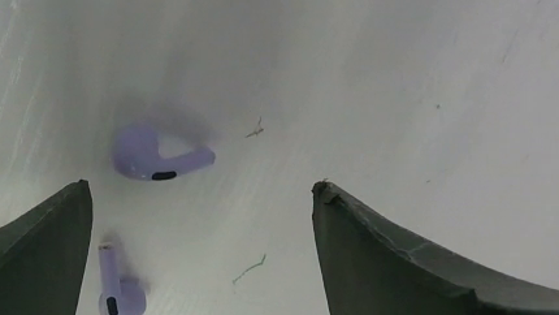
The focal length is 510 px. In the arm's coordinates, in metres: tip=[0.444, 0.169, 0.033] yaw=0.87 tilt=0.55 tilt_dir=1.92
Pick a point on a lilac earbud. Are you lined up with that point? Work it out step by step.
Lilac earbud: at (137, 159)
Going straight down, the gripper lands at: (185, 164)
Error right in the picture ≈ -0.017 m
Error up in the picture ≈ 0.004 m
Picture right, in the arm's axes = (cos(yaw), sin(yaw)) = (cos(0.87), sin(0.87)) = (0.645, 0.764)
Picture up, in the arm's axes = (-sin(yaw), cos(yaw)) = (-0.764, 0.645)
Move = error right × picture right + error up × picture up = -0.017 × (0.645, 0.764) + 0.004 × (-0.764, 0.645) = (-0.014, -0.010) m
Goal = tip + move = (0.444, 0.169) + (-0.014, -0.010) = (0.430, 0.159) m
Distance to move = √((-0.014)² + (-0.010)²) = 0.017 m
Lined up (within 0.02 m)? 0.017 < 0.02, so yes
